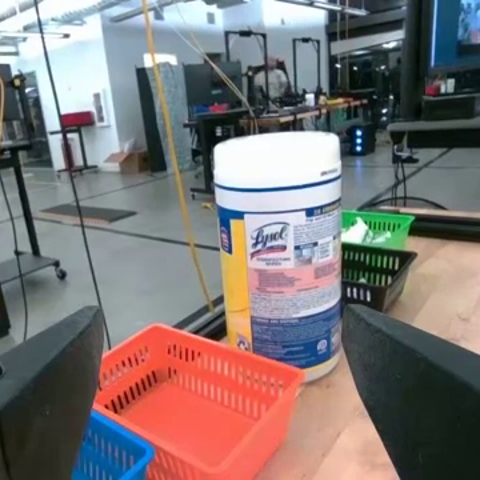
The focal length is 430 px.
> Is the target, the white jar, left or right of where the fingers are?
right
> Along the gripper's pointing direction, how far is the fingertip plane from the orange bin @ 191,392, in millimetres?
220mm
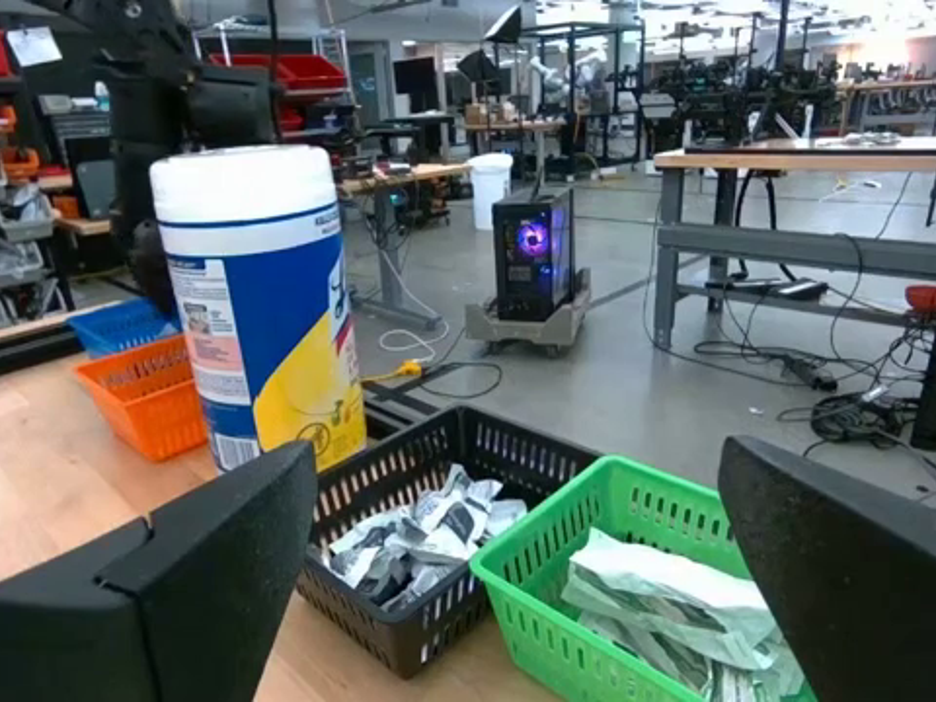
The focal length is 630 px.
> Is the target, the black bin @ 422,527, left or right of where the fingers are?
left
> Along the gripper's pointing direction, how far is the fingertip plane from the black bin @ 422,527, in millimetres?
171mm
